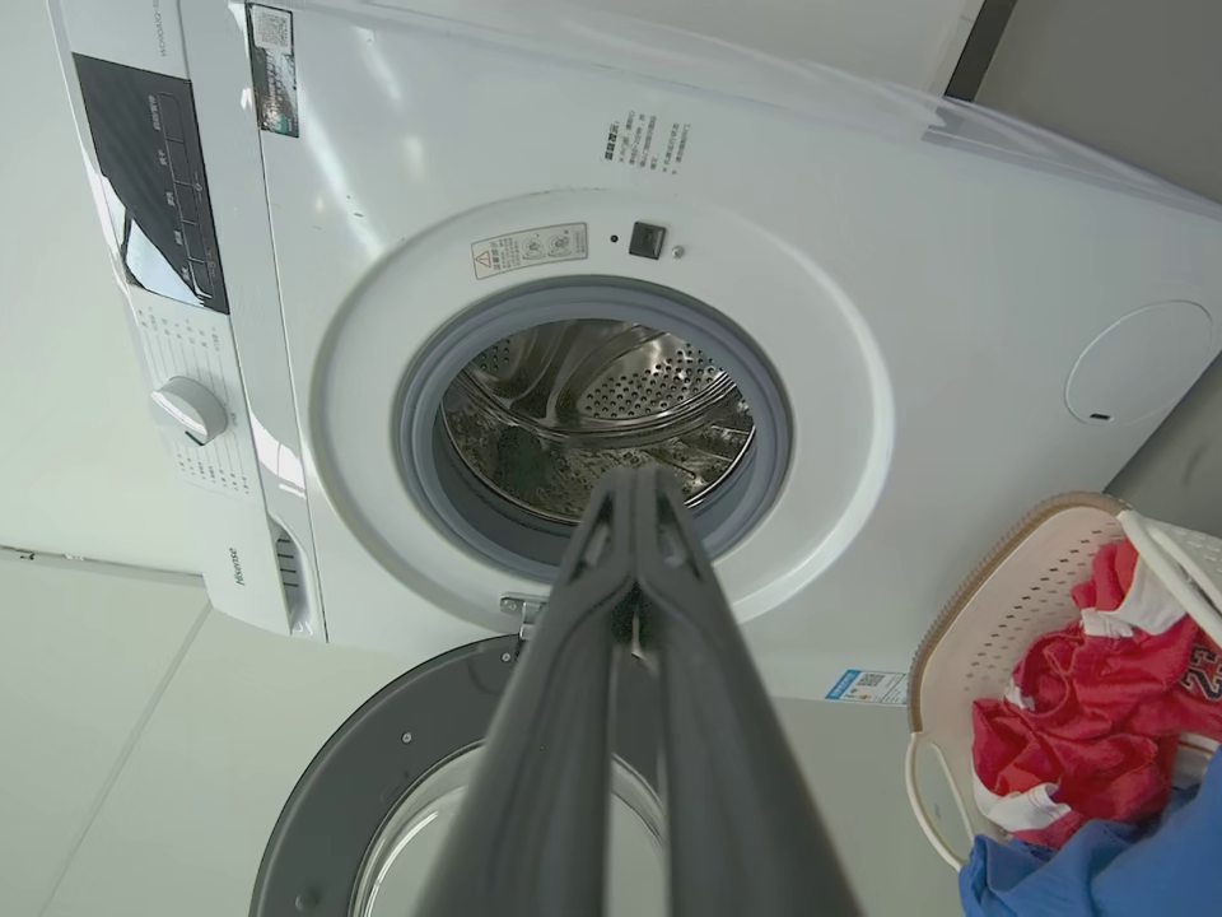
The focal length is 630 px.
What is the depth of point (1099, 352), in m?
0.468
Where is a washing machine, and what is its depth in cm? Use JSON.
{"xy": [532, 243], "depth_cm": 43.2}
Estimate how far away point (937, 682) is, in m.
0.593
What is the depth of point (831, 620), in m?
0.665
